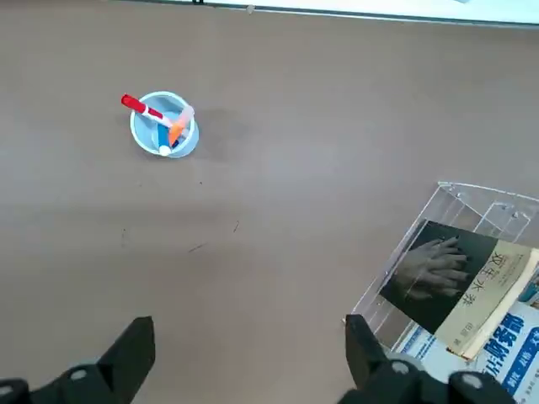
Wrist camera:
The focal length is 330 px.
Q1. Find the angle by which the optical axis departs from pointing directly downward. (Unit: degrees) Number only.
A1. 5

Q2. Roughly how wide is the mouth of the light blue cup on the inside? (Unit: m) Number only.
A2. 0.08

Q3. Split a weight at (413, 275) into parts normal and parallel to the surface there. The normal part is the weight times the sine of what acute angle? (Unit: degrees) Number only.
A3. 9

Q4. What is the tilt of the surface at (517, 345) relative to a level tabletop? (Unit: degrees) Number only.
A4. 77

